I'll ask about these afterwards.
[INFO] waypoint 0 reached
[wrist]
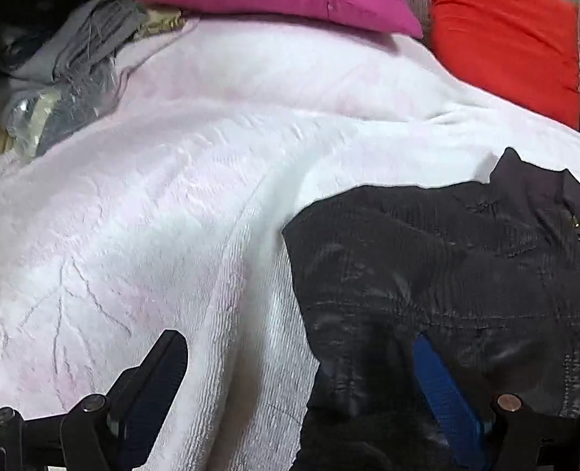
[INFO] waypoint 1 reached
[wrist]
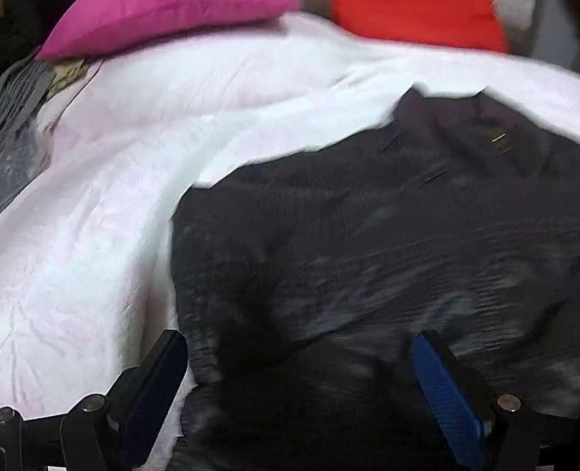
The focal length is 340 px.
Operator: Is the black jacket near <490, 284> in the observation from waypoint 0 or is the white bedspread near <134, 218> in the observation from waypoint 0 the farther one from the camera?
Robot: The white bedspread
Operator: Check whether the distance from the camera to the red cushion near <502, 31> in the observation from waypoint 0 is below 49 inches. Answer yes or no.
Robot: Yes
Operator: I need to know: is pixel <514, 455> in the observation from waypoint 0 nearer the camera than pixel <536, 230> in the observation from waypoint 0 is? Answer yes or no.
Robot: Yes
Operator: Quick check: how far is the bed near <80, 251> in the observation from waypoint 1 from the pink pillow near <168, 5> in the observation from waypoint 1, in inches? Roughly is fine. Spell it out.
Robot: Thirteen inches
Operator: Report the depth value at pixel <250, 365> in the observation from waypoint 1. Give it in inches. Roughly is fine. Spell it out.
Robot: Five inches
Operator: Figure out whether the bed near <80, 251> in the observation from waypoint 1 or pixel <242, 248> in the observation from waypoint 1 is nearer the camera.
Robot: Pixel <242, 248> in the observation from waypoint 1
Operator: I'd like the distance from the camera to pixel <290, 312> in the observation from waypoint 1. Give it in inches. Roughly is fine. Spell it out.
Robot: Six inches
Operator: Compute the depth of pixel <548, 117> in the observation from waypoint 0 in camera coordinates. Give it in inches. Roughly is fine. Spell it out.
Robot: Twenty inches
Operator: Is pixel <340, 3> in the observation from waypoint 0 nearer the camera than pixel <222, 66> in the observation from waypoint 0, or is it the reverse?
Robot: Pixel <340, 3> in the observation from waypoint 0
